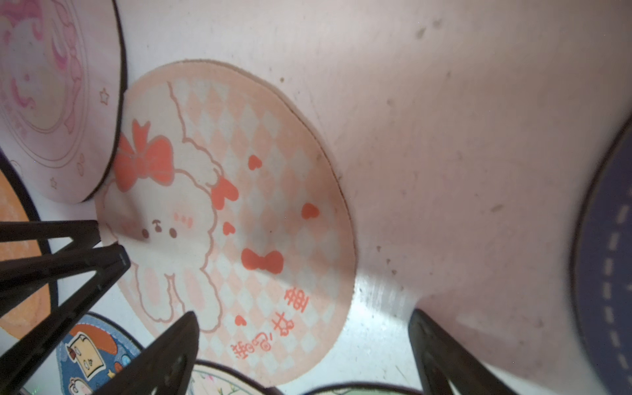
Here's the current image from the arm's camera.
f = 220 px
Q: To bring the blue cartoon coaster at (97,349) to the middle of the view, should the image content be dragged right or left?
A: Right
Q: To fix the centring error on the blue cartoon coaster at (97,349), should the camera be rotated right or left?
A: Left
